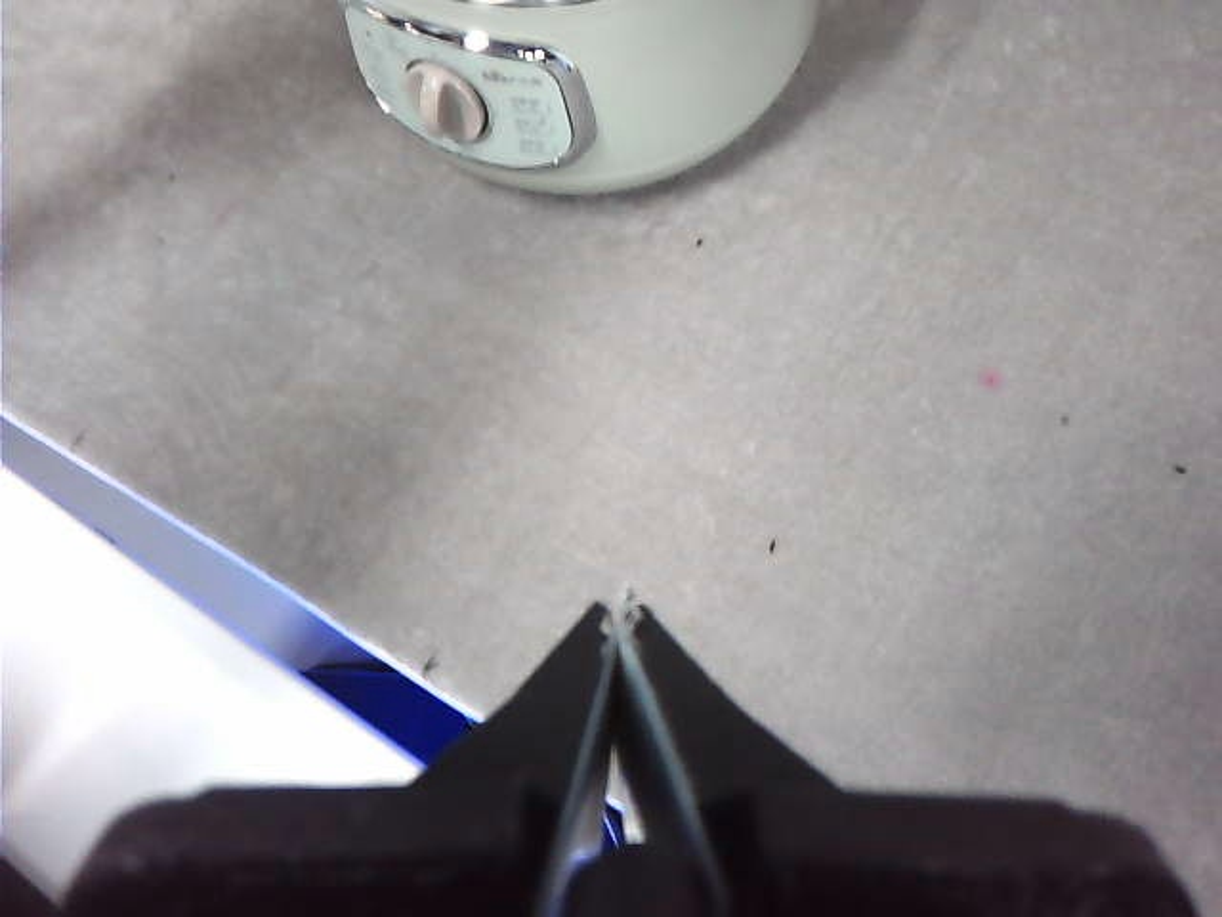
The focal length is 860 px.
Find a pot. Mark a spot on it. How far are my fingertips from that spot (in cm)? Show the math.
Where the fingertips would meet: at (625, 621), depth ≈ 13.4 cm
Pot: at (590, 86), depth ≈ 36.8 cm
Forward = object depth - fingertip depth = 36.8 - 13.4 = 23.4 cm
Right of the fingertips ≈ -1.5 cm
Down from the fingertips ≈ -18.3 cm
Straight-line distance = sqrt(forward^2 + right^2 + down^2) = sqrt(23.4^2 + (-1.5)^2 + (-18.3)^2) = 29.7 cm
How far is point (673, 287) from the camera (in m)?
0.44
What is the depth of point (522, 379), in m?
0.43
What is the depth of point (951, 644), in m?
0.37
